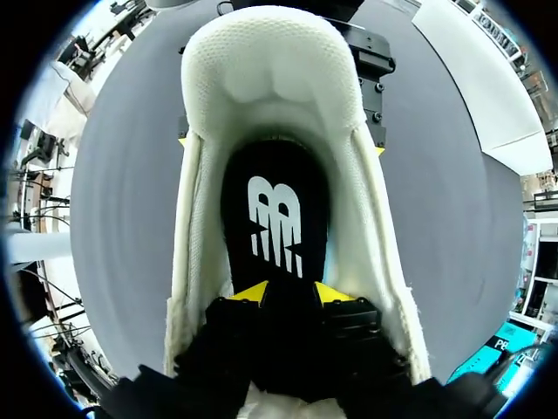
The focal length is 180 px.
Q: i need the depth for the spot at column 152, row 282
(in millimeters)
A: 129 mm
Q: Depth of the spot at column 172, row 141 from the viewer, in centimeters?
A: 13.5 cm
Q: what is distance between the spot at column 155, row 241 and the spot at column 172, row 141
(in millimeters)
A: 93 mm
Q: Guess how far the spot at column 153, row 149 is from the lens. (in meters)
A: 0.133 m
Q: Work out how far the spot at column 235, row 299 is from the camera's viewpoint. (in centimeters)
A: 7.9 cm
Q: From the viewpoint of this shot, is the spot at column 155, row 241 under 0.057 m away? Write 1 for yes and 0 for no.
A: 0
